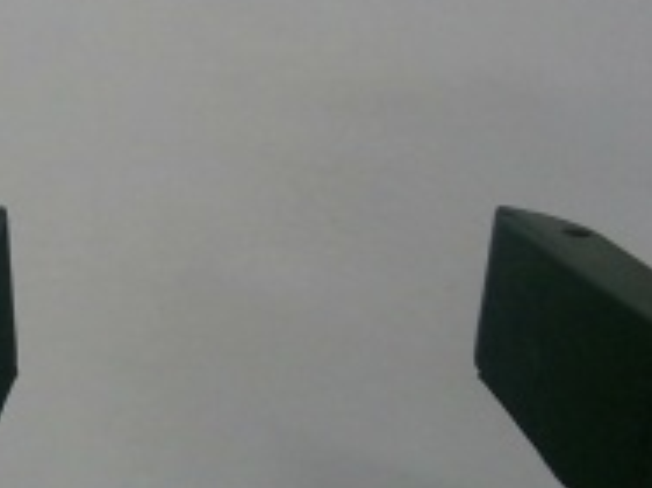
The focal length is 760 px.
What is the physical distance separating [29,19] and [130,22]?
4.2cm

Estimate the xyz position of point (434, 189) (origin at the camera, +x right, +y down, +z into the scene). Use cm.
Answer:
(2.5, -1.3, 19.5)

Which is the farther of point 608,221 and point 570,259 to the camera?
point 608,221

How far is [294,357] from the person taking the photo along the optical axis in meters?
0.178

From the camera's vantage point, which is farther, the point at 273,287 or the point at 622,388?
the point at 273,287

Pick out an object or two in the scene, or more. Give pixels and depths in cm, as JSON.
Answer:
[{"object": "bare white table", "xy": [312, 19], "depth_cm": 23.0}]

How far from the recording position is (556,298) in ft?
0.302

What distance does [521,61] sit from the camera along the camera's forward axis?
0.693ft

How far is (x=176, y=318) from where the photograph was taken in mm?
186

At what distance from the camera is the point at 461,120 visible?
0.204 metres

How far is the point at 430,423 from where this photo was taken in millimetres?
167

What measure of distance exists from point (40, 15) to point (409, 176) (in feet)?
0.484

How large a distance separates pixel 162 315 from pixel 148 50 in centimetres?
9.4

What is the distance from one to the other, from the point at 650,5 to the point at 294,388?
0.137 meters

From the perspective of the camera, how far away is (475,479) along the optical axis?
6.29 inches

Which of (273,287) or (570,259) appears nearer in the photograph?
(570,259)

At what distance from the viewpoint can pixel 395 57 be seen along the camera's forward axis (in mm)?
218

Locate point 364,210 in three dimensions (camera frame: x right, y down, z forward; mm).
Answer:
(9, -8, 195)
